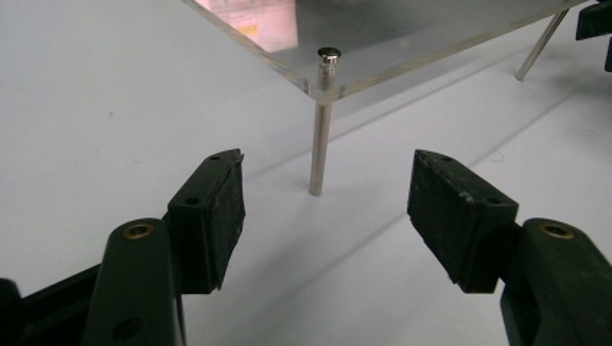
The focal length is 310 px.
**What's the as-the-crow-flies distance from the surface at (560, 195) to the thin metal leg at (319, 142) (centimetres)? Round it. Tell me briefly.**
About 15 cm apart.

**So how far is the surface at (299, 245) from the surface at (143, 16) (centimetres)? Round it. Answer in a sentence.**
It comes to 19 cm.

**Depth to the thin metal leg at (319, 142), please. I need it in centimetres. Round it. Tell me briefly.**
Approximately 13 cm.

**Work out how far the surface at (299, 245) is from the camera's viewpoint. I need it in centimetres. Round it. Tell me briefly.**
Around 13 cm.

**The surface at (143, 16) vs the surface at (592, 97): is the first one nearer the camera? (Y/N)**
Y.

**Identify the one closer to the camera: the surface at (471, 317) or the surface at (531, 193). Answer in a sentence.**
It looks like the surface at (471, 317) is nearer.

